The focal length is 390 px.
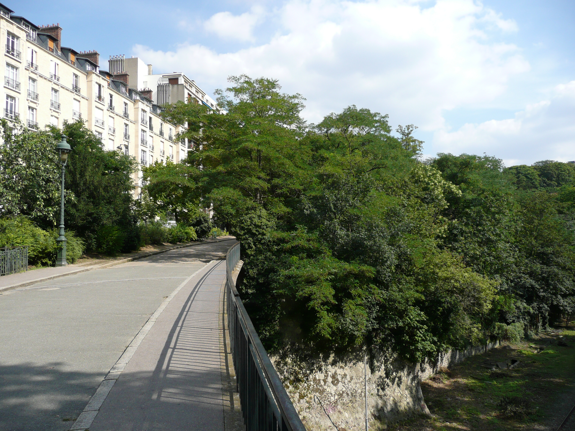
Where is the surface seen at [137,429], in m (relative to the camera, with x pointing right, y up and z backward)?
(-1.46, -2.08, -3.81)

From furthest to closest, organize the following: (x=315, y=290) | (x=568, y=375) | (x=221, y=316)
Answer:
(x=568, y=375), (x=315, y=290), (x=221, y=316)

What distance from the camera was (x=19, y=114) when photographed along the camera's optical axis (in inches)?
1194

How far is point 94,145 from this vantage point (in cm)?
2686

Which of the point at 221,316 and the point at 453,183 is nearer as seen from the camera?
the point at 221,316

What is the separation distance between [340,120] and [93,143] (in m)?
17.1

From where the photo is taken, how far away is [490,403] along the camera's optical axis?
2106cm

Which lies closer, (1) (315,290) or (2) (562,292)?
(1) (315,290)

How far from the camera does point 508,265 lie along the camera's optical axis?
23766 mm

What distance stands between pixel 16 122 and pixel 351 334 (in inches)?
765

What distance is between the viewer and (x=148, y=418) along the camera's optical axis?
402 centimetres

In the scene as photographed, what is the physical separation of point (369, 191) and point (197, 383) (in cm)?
1515

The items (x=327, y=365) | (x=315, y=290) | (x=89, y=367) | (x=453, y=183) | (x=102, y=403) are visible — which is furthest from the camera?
(x=453, y=183)

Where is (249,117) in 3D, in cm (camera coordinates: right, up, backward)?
(-248, 646, -2572)

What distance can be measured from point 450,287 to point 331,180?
749 centimetres

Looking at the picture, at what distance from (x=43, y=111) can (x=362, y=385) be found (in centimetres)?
3389

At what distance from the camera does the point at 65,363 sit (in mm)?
5688

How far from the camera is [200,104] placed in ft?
97.4

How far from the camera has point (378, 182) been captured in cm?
2142

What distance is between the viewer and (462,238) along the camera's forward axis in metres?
23.0

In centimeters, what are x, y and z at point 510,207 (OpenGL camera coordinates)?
(1606, 55, -2820)

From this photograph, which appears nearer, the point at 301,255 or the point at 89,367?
the point at 89,367

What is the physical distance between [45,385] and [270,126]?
70.8ft
